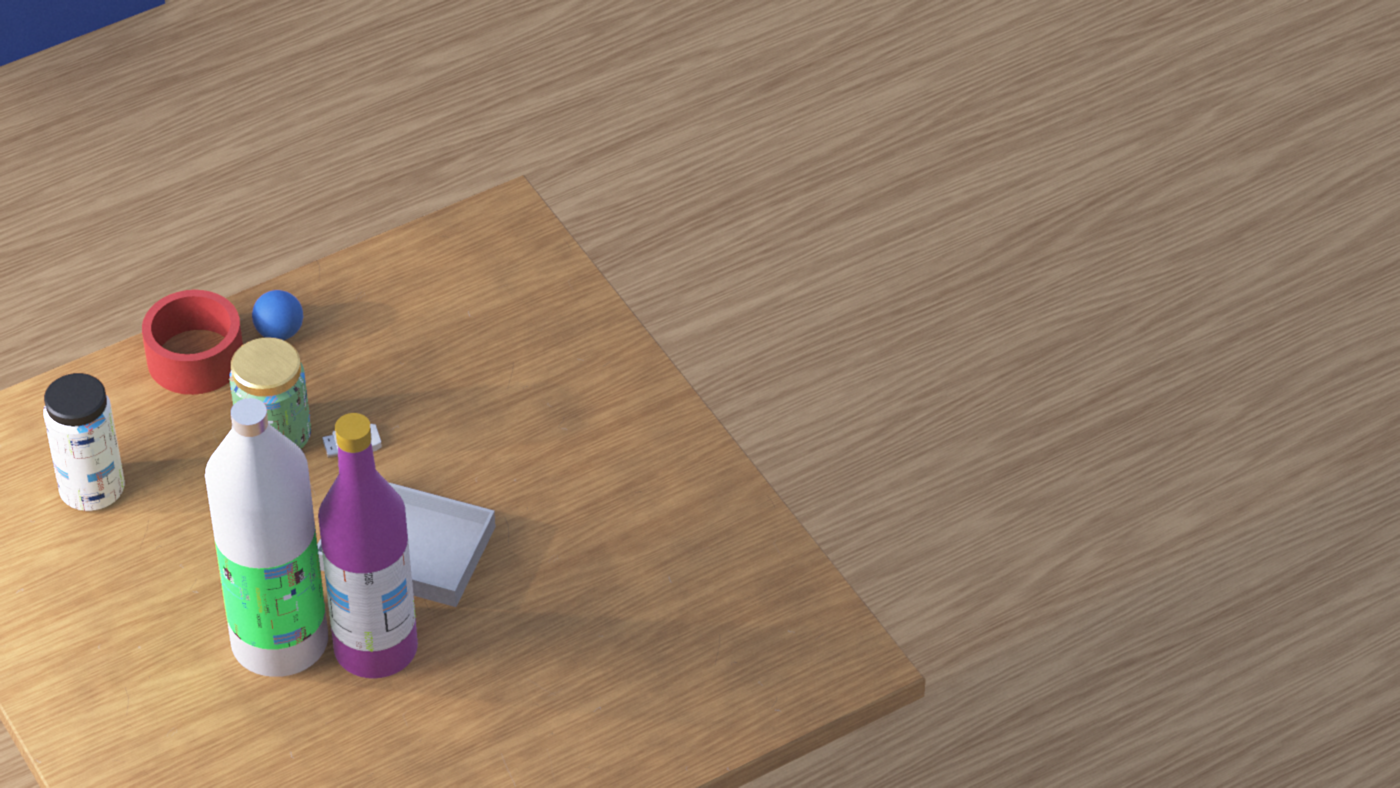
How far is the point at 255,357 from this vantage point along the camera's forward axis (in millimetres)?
3431

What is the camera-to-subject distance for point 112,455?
3404 millimetres

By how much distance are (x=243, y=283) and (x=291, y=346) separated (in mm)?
1201

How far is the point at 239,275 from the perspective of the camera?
15.194 feet

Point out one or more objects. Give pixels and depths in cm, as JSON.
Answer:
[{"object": "jar", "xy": [274, 385], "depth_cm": 340.9}, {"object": "ball", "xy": [277, 315], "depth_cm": 355.1}]

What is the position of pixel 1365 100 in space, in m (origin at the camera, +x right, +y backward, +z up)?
(0.874, -4.844, 0.386)

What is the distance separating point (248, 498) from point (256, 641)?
0.636 ft

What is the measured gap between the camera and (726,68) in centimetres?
488.3

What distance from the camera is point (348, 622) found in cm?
325.9

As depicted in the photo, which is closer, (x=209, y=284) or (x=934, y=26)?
(x=209, y=284)

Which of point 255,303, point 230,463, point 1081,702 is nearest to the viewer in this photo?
point 230,463

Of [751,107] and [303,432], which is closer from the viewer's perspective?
[303,432]

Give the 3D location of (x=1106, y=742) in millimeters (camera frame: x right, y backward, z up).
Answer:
(458, -4151, -392)

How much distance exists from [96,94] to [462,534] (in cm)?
162.6

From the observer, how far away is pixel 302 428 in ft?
11.388

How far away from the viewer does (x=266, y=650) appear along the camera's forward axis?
129.39 inches

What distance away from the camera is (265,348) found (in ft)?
11.282

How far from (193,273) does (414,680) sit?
1434 mm
